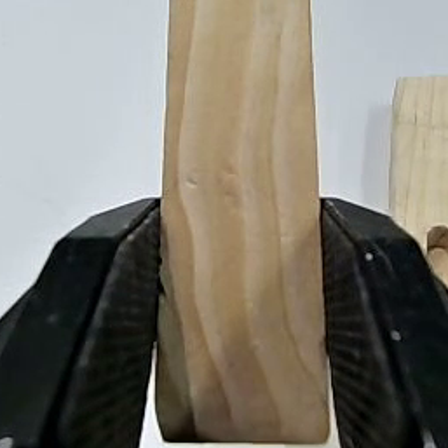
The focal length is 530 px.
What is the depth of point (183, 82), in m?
0.099
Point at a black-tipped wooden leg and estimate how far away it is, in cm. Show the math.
Position in the image: (239, 93)
Edge pixels: (166, 93), (314, 93)
Size in the image = 314 - 166 = 148 px
True size ≈ 2.8 cm
Distance = focal length · true size / size in the image = 530 · 2.8 / 148 = 10.0 cm
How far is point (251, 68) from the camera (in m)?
0.099
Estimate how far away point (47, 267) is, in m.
0.073
